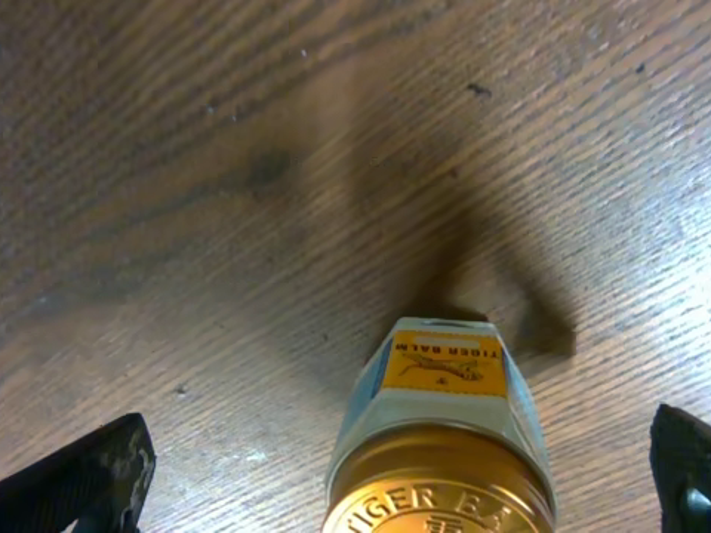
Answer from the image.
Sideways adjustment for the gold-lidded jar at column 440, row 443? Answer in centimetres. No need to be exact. Right: 1 centimetre.
